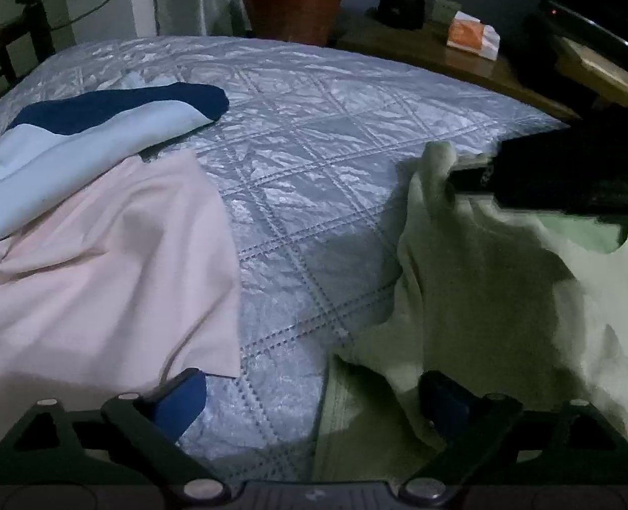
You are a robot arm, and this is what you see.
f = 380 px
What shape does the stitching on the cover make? Diamond-like shapes
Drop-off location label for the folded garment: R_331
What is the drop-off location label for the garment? The drop-off location label is R_331.
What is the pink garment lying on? The pink garment is lying on the quilted cover.
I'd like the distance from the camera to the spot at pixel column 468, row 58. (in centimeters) The distance between the camera and the spot at pixel column 468, row 58 comes out to 76.8 centimeters.
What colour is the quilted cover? Silvery grey
